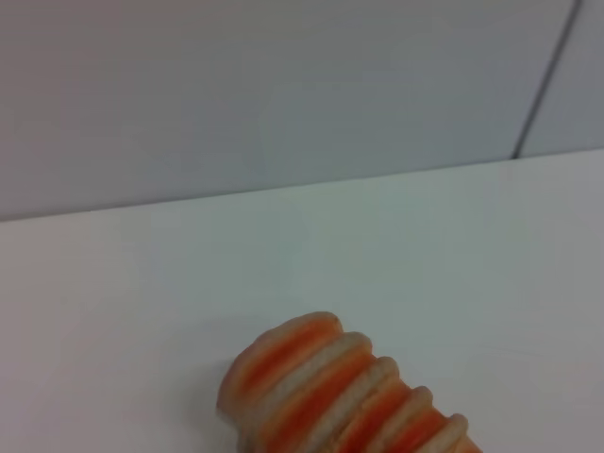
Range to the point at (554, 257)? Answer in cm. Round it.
32 cm
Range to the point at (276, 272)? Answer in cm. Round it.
30 cm
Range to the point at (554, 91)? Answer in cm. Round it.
33 cm
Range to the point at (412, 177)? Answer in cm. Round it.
35 cm
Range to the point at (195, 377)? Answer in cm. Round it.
25 cm
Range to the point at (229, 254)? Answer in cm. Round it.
30 cm
